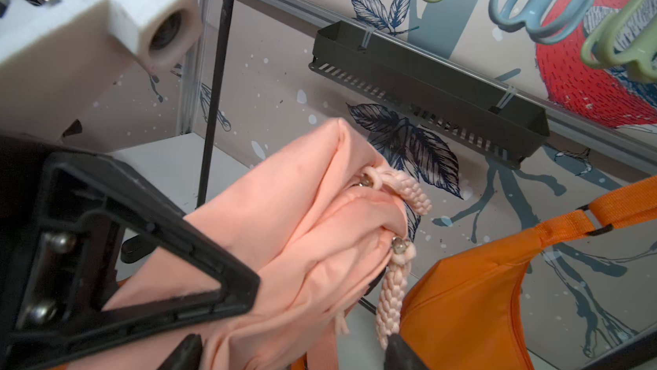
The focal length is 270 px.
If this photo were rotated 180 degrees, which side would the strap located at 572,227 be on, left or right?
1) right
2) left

2)

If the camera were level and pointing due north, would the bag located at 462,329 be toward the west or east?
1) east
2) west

1)

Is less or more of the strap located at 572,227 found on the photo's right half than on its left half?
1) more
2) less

1)

